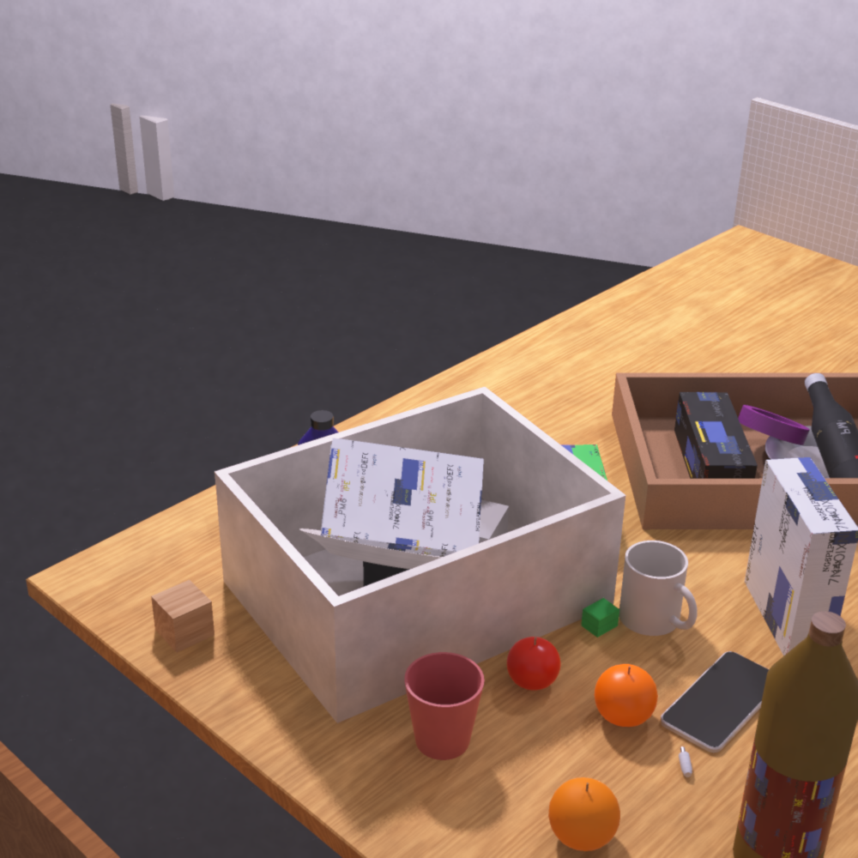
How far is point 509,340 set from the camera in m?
2.328

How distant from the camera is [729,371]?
2247mm

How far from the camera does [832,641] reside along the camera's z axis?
1226 mm

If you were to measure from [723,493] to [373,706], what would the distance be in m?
0.583

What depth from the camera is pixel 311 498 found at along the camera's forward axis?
176.3 cm

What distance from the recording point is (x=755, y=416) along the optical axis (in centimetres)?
196.8

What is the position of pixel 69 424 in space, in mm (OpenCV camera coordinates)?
(-878, -12, 3343)

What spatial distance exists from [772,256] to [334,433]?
1.172m

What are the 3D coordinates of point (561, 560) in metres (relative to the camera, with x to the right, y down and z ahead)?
(0.158, 0.157, 1.635)

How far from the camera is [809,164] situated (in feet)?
8.496

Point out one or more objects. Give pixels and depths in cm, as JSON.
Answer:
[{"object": "bottle", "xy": [800, 747], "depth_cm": 126.1}, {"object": "cube", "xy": [183, 615], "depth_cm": 162.7}]

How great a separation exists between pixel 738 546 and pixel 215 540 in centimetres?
70.3

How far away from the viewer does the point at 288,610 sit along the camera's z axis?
1.584 metres

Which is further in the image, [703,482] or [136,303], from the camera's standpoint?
[136,303]

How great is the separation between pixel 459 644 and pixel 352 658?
15.1 cm

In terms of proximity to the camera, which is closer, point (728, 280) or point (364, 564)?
point (364, 564)

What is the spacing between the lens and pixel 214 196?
4.495 metres

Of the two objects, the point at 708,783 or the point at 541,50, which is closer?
the point at 708,783
